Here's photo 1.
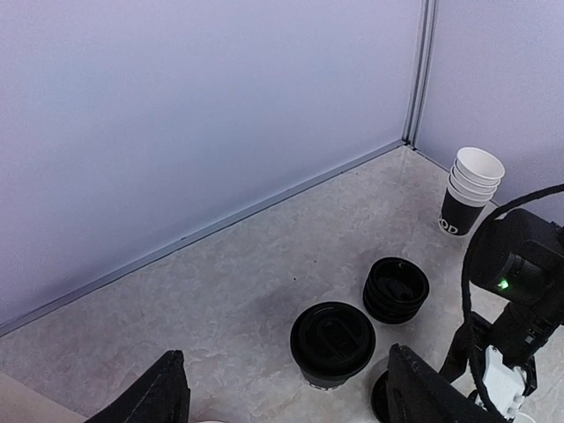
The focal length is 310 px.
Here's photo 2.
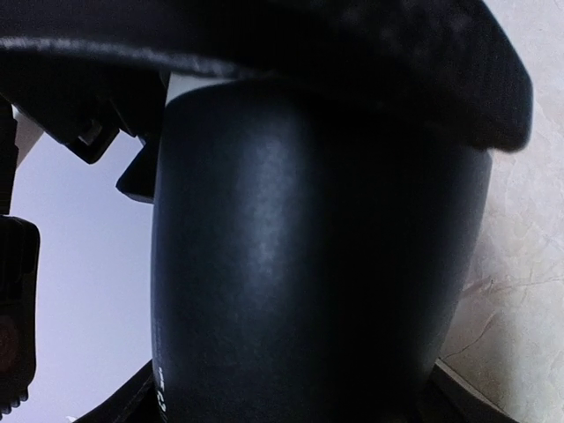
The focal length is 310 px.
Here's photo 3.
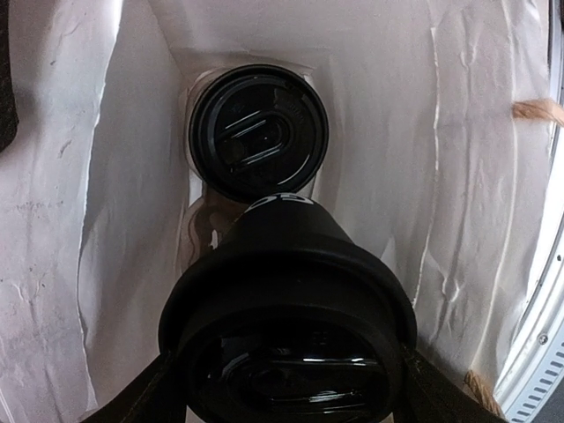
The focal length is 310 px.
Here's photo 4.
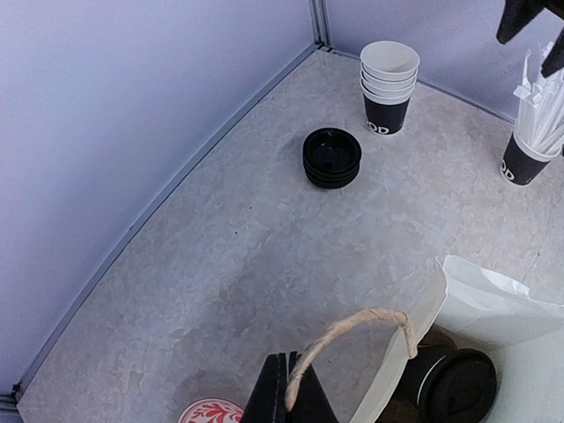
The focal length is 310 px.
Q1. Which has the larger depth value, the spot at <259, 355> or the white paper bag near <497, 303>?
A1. the spot at <259, 355>

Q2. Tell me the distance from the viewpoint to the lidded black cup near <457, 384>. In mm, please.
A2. approx. 238 mm

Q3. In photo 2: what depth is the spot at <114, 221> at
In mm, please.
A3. approx. 590 mm

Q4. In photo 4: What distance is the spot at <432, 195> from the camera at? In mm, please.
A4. approx. 460 mm

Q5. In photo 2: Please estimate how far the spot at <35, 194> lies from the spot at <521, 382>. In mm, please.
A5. approx. 787 mm

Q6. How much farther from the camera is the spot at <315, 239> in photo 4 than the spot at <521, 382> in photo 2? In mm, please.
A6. 312 mm

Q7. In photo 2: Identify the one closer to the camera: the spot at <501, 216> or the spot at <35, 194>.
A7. the spot at <501, 216>

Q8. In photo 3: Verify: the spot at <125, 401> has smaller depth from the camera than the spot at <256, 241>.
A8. yes

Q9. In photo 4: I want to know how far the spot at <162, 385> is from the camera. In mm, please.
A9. approx. 401 mm

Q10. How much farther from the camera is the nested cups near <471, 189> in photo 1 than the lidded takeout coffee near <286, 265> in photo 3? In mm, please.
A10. 361 mm

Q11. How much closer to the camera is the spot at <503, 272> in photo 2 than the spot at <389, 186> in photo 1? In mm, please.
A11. 473 mm

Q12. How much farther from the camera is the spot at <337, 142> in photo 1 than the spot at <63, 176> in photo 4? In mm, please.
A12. 277 mm

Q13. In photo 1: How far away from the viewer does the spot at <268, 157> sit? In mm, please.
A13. approx. 597 mm

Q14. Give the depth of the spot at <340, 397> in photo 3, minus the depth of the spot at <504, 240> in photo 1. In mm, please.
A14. -106 mm

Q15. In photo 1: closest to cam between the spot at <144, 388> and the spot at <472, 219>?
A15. the spot at <144, 388>

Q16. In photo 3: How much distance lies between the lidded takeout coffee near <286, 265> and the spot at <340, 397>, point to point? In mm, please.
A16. approx. 45 mm

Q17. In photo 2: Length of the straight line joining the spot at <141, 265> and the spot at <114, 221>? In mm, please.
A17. approx. 107 mm

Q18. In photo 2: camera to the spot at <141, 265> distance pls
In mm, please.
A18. approx. 603 mm

